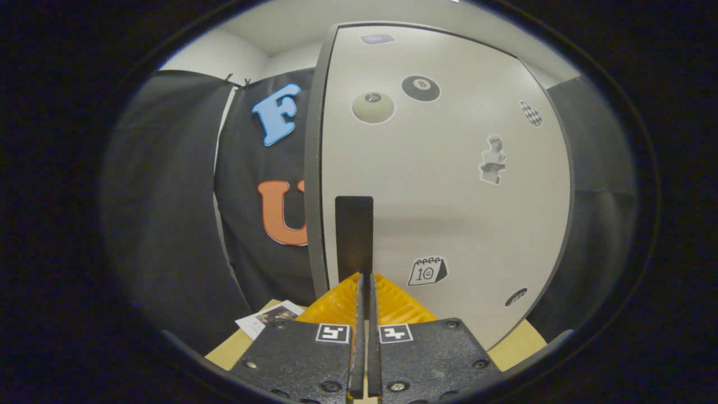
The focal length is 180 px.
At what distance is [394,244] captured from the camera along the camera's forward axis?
0.575ft

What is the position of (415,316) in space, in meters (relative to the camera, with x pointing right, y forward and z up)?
(0.027, 0.079, -0.064)

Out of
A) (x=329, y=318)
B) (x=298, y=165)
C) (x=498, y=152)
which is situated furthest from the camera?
(x=298, y=165)

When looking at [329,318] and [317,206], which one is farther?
[317,206]

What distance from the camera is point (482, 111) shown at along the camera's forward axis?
151 mm

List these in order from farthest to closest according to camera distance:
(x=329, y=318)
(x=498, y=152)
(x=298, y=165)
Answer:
(x=298, y=165) → (x=498, y=152) → (x=329, y=318)

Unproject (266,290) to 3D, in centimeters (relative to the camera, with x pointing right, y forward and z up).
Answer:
(-54.4, 81.8, -51.4)

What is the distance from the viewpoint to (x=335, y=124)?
170mm

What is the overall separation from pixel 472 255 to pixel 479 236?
0.085 feet

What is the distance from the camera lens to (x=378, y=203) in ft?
0.569

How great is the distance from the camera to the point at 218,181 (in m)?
0.780

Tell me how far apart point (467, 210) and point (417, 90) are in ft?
0.523

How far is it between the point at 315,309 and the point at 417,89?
244 millimetres

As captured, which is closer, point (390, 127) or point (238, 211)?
point (390, 127)

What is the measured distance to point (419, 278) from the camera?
0.587 feet

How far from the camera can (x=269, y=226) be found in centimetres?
77.7

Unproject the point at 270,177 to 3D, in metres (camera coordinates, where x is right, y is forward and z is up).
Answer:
(-0.438, 0.763, 0.172)

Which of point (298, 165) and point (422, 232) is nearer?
point (422, 232)

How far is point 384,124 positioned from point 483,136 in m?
0.111

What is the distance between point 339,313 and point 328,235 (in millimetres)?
99

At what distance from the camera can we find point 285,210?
761 mm

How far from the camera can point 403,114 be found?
16.2 cm

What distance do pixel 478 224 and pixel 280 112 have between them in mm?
972
